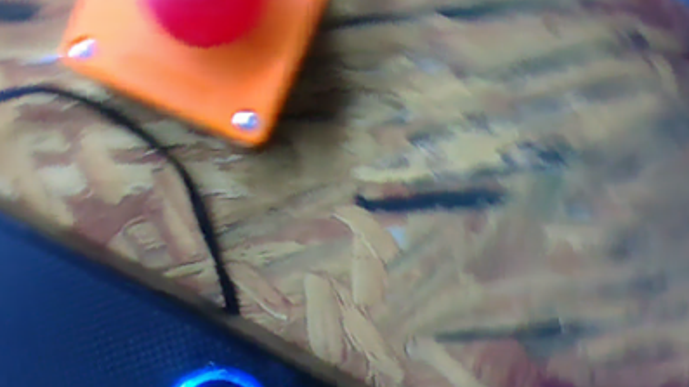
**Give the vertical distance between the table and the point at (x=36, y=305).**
About 0.052 m

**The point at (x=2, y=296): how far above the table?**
About 0.052 m

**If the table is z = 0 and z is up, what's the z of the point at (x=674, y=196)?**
About 0.000 m

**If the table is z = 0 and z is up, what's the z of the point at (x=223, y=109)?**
About 0.062 m

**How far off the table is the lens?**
About 0.321 m

